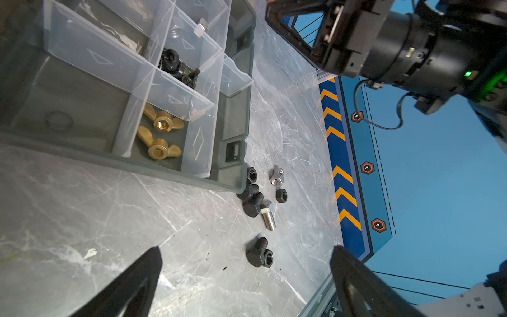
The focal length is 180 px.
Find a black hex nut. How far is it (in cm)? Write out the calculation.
Pixel: (250, 190)
Endpoints: (239, 198), (257, 185)
Apparent span = √((257 − 239)² + (198 − 185)²) = 22 px
Actual span ≈ 3.6 cm
Depth = focal length × actual span / apparent span = 180 × 3.6 / 22 = 29.5 cm
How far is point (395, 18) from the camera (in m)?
0.166
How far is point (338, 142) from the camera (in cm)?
74.8
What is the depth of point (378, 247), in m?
0.641
